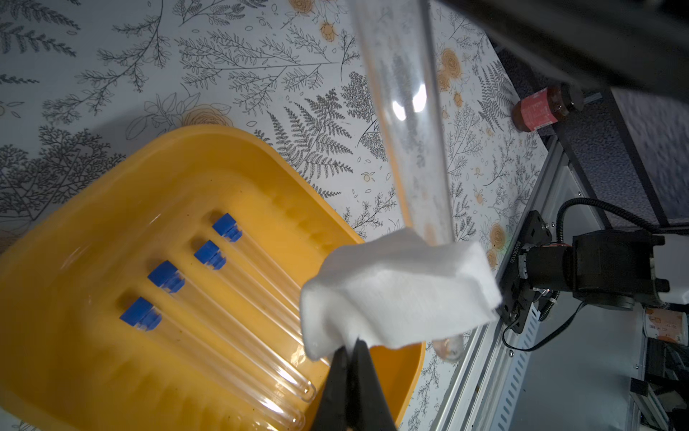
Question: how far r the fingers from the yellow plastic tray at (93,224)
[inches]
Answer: about 5.7in

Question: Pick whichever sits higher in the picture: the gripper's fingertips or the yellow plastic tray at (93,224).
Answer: the yellow plastic tray at (93,224)

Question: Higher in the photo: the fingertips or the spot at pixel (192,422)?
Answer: the fingertips

